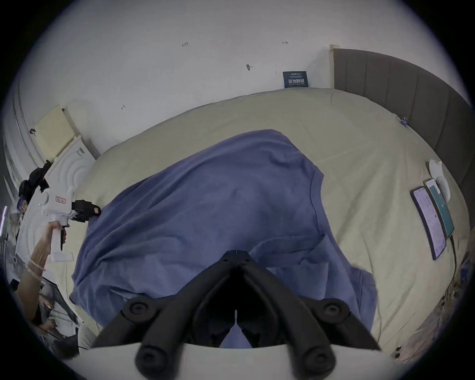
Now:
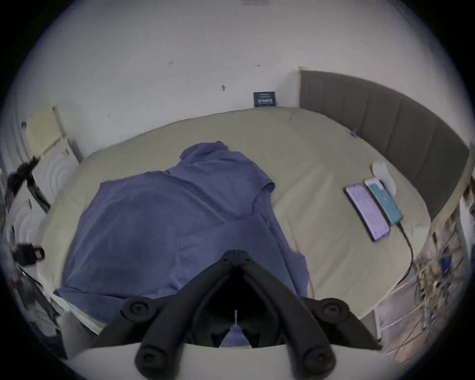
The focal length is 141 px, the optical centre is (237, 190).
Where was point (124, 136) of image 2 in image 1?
[142, 128]
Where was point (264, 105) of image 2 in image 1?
[296, 86]
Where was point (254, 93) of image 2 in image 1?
[284, 73]
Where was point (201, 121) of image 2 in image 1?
[227, 105]
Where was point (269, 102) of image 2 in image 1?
[301, 83]
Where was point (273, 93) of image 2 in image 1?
[304, 72]
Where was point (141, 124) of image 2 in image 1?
[159, 114]
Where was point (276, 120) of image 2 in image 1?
[317, 101]
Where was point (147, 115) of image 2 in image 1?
[165, 104]
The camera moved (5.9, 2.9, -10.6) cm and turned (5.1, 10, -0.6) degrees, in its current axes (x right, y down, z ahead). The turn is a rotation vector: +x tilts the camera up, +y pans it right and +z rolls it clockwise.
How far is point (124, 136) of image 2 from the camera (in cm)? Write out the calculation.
Same point in image 1: (142, 128)
Lens distortion: too large to triangulate
Estimated depth ≈ 90.9 cm
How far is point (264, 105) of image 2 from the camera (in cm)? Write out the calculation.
Same point in image 1: (296, 86)
Lens distortion: too large to triangulate
Estimated depth ≈ 97.9 cm
